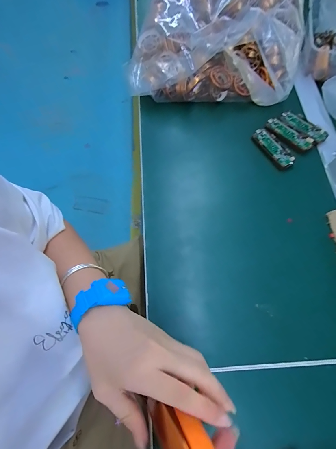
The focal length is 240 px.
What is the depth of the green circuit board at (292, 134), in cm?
40.3
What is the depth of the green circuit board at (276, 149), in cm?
39.8
